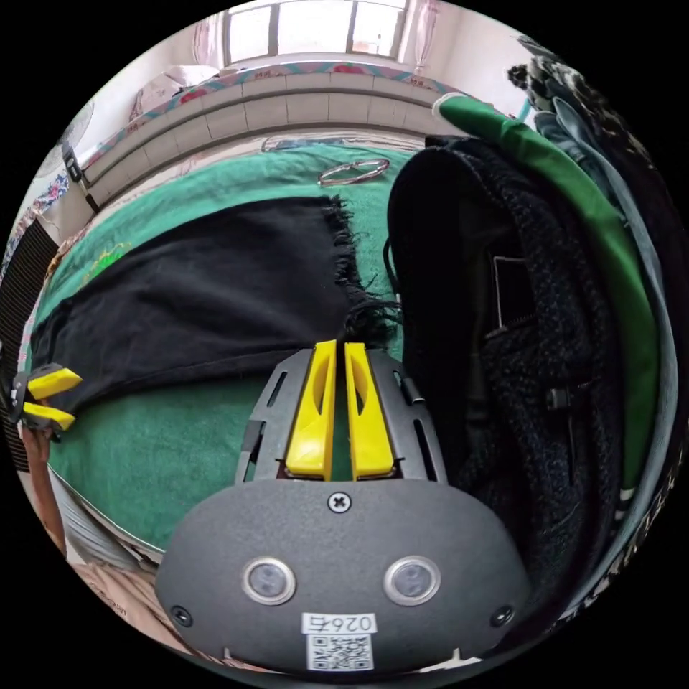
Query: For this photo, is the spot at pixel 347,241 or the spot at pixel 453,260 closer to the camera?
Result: The spot at pixel 453,260.
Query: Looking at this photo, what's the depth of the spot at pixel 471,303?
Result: 10.6 cm.
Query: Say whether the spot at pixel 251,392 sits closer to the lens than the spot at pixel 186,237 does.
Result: Yes.
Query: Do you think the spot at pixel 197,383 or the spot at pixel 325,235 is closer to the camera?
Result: The spot at pixel 197,383.
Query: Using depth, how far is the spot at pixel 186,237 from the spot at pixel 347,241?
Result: 28.1 cm.
